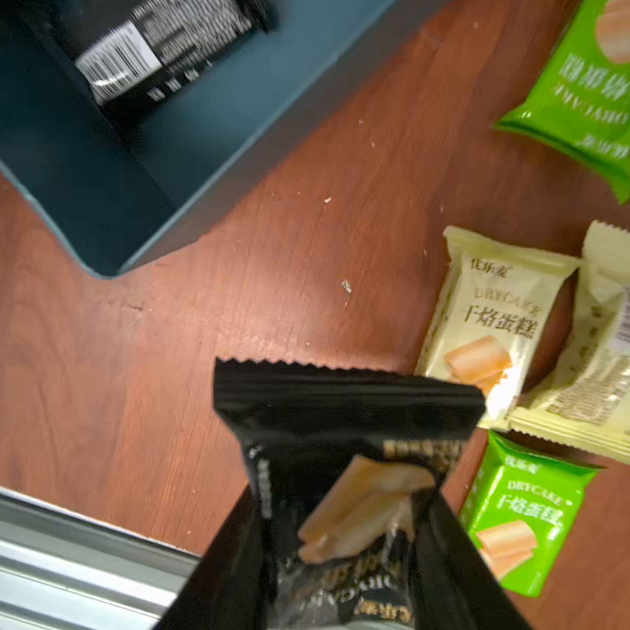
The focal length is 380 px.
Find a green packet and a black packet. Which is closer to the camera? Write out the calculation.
Green packet: pixel (523, 500), depth ≈ 17.0 cm
Black packet: pixel (265, 588), depth ≈ 7.2 cm
Depths: 7.2 < 17.0
Closer to the camera: black packet
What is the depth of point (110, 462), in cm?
19.7
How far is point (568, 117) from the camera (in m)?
0.14
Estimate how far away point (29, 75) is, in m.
0.13
